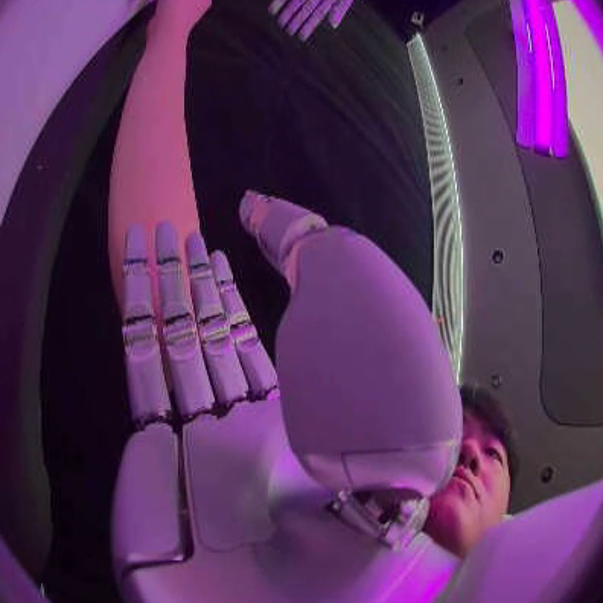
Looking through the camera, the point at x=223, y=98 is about 22.5in away.
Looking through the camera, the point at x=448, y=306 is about 44.8in away.
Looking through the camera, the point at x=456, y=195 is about 47.9in away.
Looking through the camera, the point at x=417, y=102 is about 53.0in away.
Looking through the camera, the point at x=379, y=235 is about 36.6in away.
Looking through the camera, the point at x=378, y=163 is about 38.1in away.
